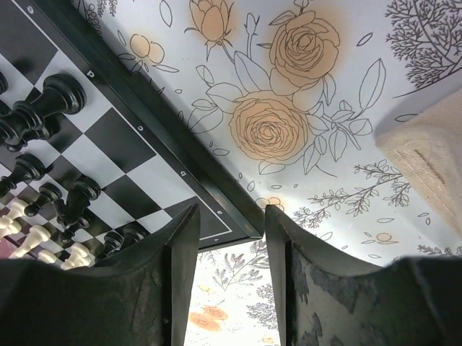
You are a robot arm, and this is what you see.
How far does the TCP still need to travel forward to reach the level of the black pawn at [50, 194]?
The approach depth from the fingertips to the black pawn at [50, 194] is about 0.036 meters.
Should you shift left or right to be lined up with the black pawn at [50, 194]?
To grasp the black pawn at [50, 194], the jaws have to slide left.
